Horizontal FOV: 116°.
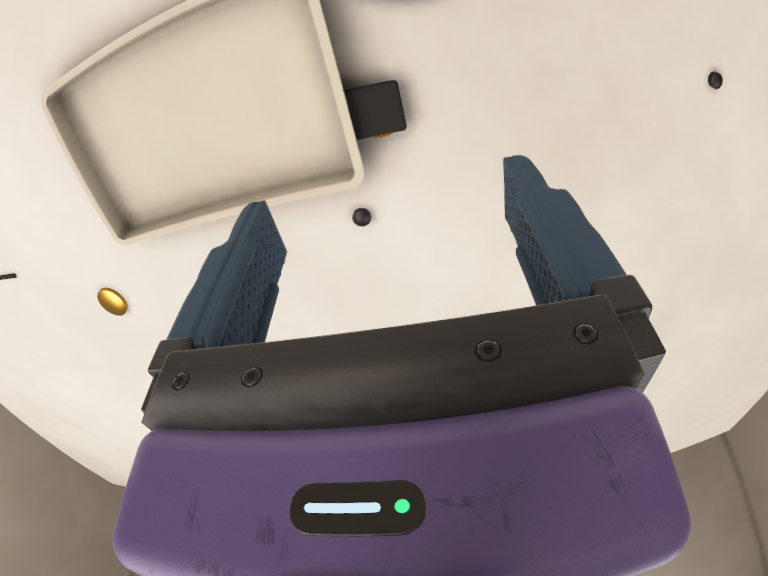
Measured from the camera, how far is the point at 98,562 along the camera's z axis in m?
1.388

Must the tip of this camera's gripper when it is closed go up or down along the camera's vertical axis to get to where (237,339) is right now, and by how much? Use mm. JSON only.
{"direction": "down", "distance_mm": 49}

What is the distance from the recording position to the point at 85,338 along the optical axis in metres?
0.442

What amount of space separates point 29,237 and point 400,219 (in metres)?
0.444

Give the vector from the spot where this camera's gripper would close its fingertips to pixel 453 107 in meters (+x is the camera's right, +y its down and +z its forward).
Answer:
(0.049, -0.097, 0.101)

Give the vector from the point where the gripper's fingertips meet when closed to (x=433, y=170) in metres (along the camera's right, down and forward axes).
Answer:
(0.038, -0.059, 0.137)

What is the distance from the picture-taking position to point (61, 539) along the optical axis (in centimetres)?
121.4

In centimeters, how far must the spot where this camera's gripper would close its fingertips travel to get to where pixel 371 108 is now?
12.5

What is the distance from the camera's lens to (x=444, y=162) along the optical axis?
28.2 centimetres

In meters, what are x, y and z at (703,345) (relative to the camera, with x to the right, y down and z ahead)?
(0.517, 0.093, 0.458)

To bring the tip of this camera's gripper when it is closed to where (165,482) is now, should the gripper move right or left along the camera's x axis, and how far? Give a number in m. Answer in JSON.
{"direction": "left", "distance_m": 0.039}

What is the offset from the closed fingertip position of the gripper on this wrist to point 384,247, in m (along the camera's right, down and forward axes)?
(-0.001, -0.003, 0.189)

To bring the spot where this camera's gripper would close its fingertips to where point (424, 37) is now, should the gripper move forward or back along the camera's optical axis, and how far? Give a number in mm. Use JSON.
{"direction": "forward", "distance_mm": 66}

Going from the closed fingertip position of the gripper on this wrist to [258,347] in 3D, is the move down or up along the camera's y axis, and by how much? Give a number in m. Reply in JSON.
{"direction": "down", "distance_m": 0.045}

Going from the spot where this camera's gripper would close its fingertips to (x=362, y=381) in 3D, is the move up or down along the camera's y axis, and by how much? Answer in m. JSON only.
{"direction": "down", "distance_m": 0.049}

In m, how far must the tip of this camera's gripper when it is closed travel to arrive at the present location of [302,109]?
0.149

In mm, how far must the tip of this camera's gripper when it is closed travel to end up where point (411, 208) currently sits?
166

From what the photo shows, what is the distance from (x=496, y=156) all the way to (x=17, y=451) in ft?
7.659

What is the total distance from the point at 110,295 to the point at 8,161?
0.205 metres

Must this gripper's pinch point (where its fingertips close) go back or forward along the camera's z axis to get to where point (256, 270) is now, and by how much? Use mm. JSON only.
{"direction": "back", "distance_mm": 18}
